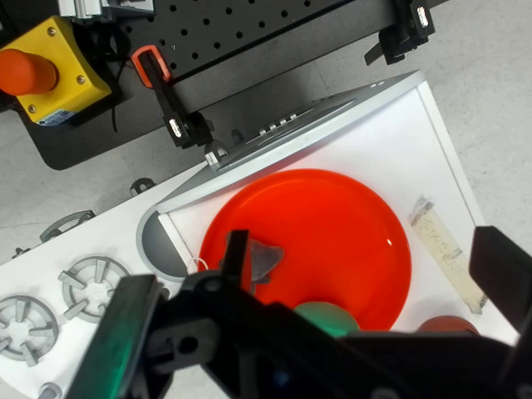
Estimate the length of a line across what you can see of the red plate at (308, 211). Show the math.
Real size ≈ 17.3 cm
Edge pixels: (217, 215), (410, 268)
Size in pixels = √((410 − 217)² + (268 − 215)²) = 200 px
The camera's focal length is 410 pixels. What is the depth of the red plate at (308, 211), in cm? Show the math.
Depth = focal length × real size / size in pixels = 410 × 17.3 / 200 = 35.5 cm
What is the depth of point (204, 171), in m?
0.470
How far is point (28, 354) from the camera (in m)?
0.780
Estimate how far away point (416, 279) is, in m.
0.377
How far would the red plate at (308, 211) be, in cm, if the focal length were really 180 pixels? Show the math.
Depth = focal length × real size / size in pixels = 180 × 17.3 / 200 = 15.6 cm
